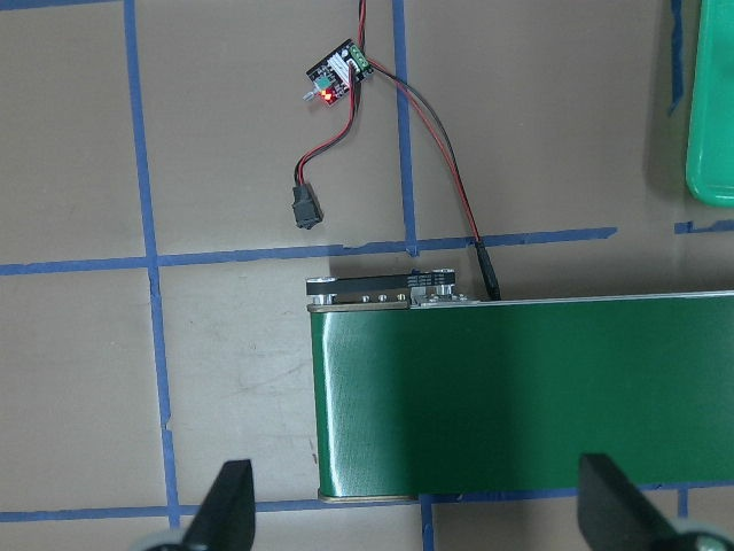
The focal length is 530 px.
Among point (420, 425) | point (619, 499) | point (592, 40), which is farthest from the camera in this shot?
point (592, 40)

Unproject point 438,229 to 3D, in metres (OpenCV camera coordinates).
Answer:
(0.062, -0.044, 0.480)

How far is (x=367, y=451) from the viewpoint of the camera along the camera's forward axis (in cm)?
42.1

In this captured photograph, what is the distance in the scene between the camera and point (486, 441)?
16.52 inches

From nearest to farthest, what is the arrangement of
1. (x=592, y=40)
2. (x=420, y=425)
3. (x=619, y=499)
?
1. (x=619, y=499)
2. (x=420, y=425)
3. (x=592, y=40)

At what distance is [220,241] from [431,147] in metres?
0.209

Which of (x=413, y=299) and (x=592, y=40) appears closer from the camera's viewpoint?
(x=413, y=299)

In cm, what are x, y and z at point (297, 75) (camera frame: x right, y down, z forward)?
(-6.4, -18.0, 47.3)

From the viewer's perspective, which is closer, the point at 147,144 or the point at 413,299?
the point at 413,299

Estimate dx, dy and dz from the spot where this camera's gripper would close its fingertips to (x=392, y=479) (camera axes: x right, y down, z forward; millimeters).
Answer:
(6, 102, 262)

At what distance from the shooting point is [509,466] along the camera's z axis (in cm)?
42.1

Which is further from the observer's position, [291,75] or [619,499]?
[291,75]

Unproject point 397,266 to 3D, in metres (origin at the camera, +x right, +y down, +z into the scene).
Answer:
(0.025, -0.010, 0.483)

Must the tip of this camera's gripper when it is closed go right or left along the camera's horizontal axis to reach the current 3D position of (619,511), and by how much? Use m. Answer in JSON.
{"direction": "right", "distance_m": 0.044}

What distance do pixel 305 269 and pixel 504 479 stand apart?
0.799 ft

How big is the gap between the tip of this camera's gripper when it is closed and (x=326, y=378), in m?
0.264

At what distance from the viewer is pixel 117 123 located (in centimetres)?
47.9

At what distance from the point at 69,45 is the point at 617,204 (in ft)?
1.677

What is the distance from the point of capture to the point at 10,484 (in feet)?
1.663

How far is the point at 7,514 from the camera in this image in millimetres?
509

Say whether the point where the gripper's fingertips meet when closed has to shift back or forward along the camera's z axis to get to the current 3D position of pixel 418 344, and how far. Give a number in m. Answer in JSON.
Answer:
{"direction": "forward", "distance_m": 0.255}

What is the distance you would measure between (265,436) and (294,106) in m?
0.304

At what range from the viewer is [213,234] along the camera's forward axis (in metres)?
0.485

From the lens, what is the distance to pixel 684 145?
0.469 m

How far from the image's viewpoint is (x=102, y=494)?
50.6 cm

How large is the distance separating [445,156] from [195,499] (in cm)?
39.6

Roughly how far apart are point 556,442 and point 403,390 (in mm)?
128
